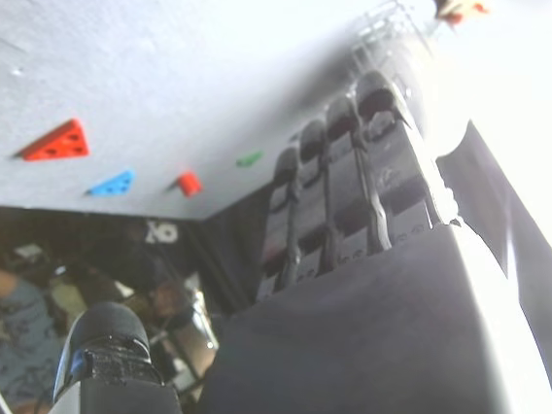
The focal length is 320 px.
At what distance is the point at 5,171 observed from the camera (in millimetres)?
284

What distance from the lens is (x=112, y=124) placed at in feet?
1.011

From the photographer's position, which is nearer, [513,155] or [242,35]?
[242,35]

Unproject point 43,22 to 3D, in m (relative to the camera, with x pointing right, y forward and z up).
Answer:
(-0.125, 0.186, 0.100)

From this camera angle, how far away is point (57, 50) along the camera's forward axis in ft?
0.677

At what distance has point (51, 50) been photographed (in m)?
0.204

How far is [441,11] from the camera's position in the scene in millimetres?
320

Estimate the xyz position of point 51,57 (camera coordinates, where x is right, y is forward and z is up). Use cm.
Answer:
(-13.6, 20.9, 9.1)

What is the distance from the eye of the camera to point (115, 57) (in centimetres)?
23.6

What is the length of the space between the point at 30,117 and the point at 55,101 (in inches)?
0.84

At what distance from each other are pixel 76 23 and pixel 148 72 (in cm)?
7.3

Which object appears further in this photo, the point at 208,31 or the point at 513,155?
the point at 513,155

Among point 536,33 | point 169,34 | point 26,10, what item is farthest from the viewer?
point 536,33

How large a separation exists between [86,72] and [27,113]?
0.168ft

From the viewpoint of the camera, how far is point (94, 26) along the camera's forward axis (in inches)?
8.08

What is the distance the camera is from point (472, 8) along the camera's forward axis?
30.7 cm

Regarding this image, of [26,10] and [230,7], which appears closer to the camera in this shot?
[26,10]

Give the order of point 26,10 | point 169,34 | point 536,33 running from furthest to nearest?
point 536,33
point 169,34
point 26,10

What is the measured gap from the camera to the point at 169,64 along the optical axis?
0.901 feet

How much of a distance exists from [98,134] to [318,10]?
236 millimetres

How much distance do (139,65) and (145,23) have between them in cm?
4.0

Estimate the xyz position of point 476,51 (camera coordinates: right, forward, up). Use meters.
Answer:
(0.317, 0.491, 0.248)

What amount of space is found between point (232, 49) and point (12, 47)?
16.3cm
